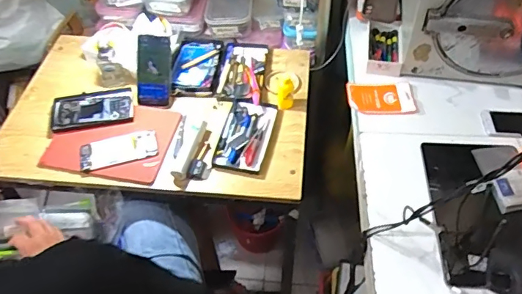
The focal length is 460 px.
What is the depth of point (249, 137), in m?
0.980
